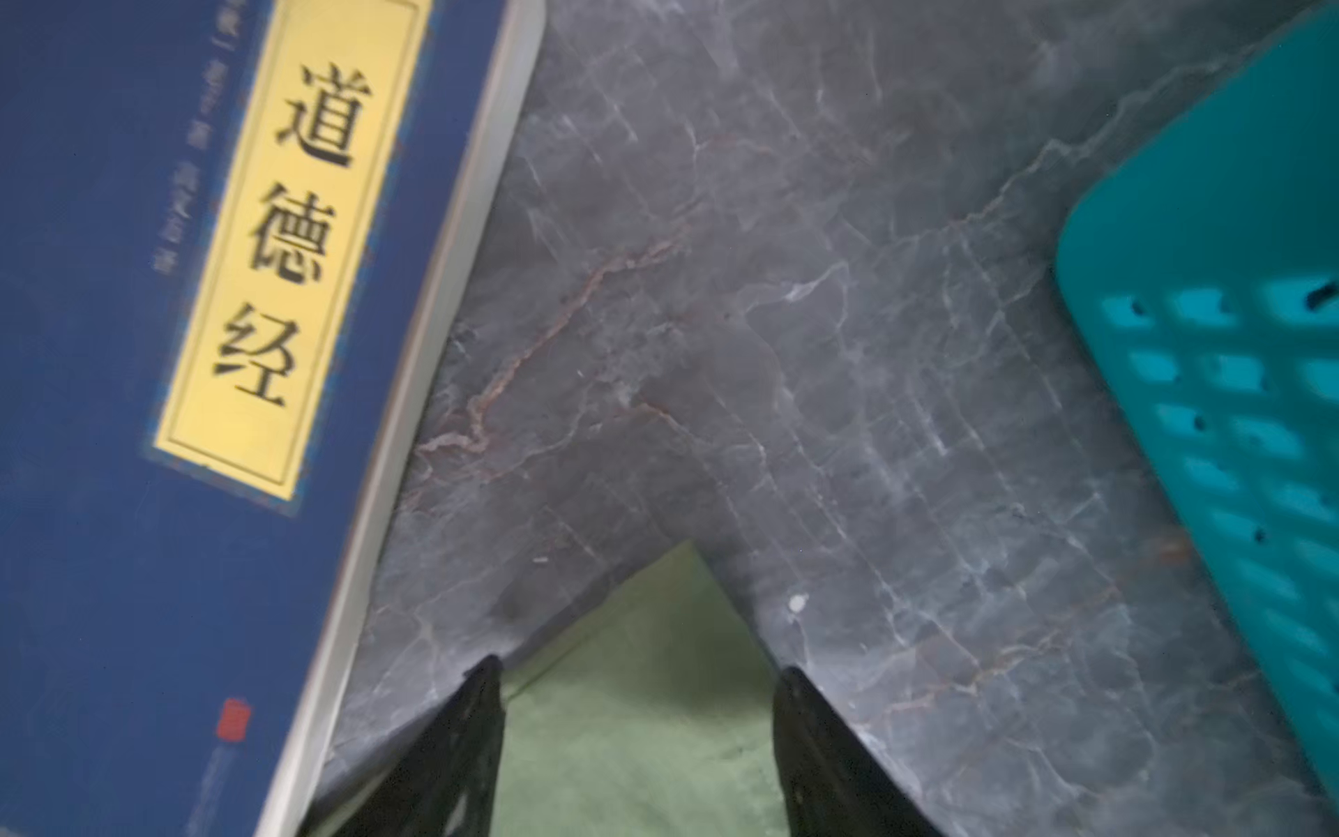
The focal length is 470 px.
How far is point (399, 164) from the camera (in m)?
0.088
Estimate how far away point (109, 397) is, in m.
0.092
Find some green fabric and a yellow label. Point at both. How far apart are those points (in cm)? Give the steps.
Green fabric: pixel (639, 704), depth ≈ 10.8 cm
Yellow label: pixel (341, 47), depth ≈ 8.8 cm
Difference across the image ≈ 13.8 cm
Depth difference = 10.8 − 8.8 = 2.0 cm
Total distance = √(difference across the image² + depth difference²) = √(13.8² + 2.0²) = 13.9 cm
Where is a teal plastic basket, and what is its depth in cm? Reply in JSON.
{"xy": [1197, 263], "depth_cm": 6.9}
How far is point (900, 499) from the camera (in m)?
0.105
